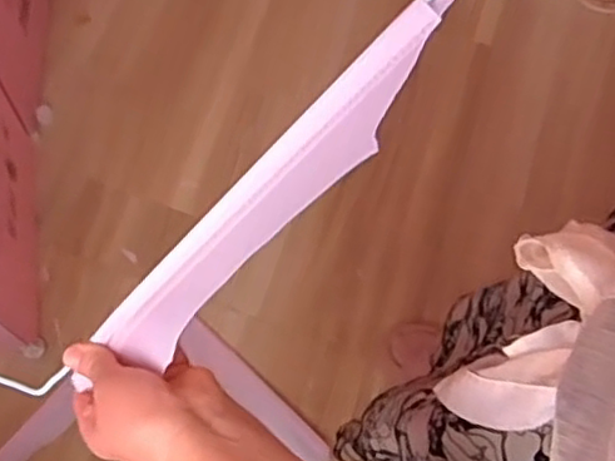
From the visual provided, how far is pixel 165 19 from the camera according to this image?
4.996ft

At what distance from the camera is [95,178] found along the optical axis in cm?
137.5

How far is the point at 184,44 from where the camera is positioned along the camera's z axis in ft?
4.862

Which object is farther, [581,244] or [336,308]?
[336,308]

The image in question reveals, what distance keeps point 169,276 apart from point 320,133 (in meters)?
0.115

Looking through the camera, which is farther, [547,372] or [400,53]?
[547,372]

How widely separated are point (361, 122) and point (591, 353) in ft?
0.427

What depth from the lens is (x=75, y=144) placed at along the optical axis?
1.365 m

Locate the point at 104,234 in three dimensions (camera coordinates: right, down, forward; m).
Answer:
(-0.366, 0.008, 1.350)

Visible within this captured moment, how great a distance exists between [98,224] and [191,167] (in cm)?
22.2

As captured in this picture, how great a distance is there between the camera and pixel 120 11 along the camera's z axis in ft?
4.843

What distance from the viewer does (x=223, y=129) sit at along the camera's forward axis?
4.945 ft

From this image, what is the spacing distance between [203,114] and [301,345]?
1.756ft

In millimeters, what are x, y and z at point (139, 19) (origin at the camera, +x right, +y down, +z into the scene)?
(-336, -424, 1500)

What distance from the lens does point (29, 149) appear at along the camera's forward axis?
1.222 meters

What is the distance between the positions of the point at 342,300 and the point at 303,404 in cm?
17.6

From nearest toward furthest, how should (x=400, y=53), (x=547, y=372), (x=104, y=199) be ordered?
(x=400, y=53)
(x=547, y=372)
(x=104, y=199)

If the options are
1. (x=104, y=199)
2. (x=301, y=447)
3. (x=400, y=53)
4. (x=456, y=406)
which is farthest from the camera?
(x=104, y=199)

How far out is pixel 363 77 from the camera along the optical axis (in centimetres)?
33.9

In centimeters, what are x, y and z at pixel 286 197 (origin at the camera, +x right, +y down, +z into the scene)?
(-1.0, -1.6, 36.2)

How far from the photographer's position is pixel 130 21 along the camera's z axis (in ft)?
4.874

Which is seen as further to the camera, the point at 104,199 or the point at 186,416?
the point at 104,199

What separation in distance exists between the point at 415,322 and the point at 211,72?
62.3cm
